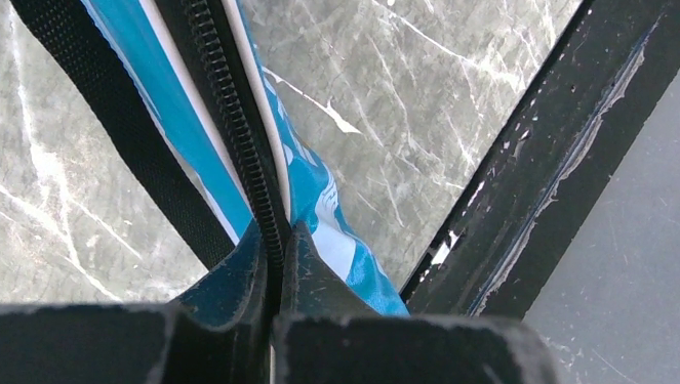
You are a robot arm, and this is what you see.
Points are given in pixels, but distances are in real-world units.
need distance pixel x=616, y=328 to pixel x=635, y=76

~24.7 cm

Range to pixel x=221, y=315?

~7.1 cm

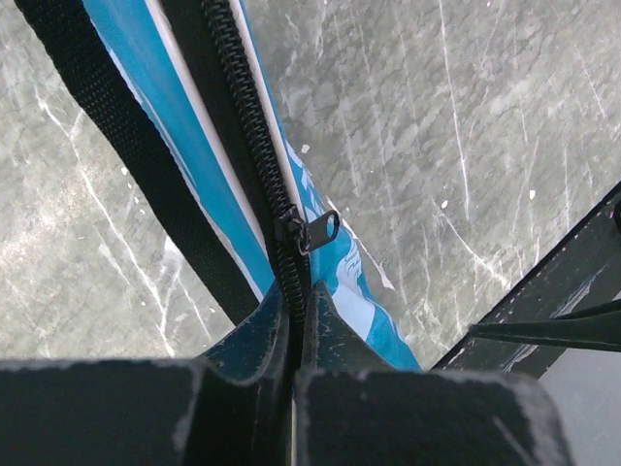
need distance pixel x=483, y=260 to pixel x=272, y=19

~29.0 cm

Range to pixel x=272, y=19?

~29.1 cm

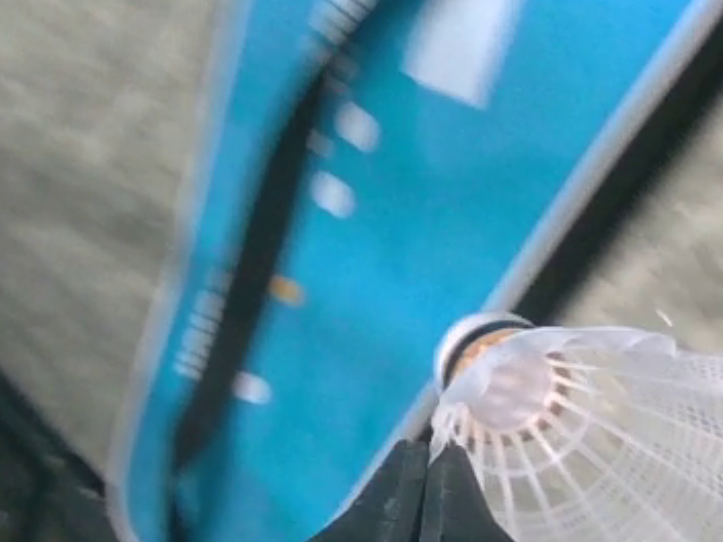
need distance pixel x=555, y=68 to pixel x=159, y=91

~17.6 cm

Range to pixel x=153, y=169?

~37.1 cm

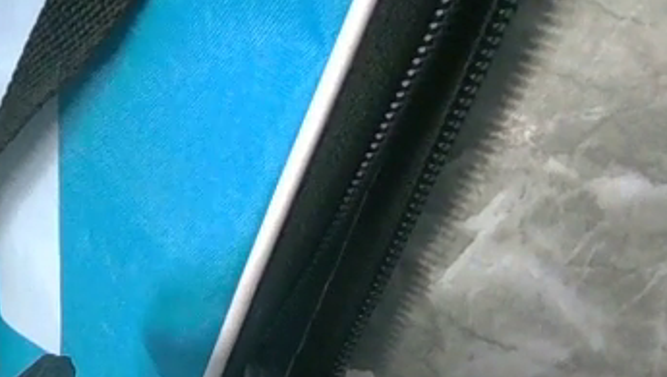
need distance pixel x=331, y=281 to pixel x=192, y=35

~4.5 cm

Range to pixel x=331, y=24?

~11.7 cm

